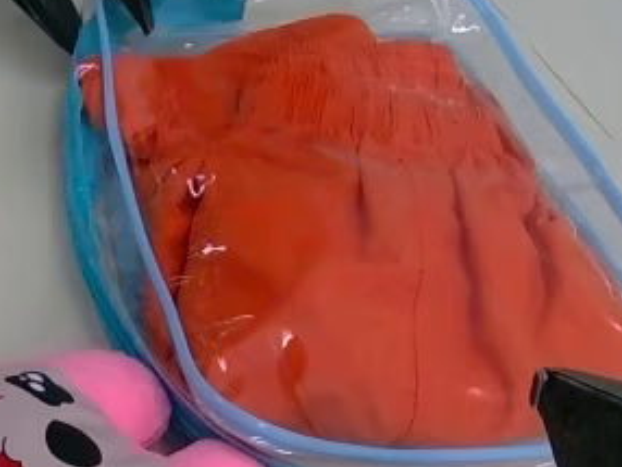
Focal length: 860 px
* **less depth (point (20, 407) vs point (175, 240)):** point (20, 407)
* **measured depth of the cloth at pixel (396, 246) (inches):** 11.5
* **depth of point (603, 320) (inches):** 11.9
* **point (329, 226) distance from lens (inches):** 11.3
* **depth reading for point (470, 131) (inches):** 14.0
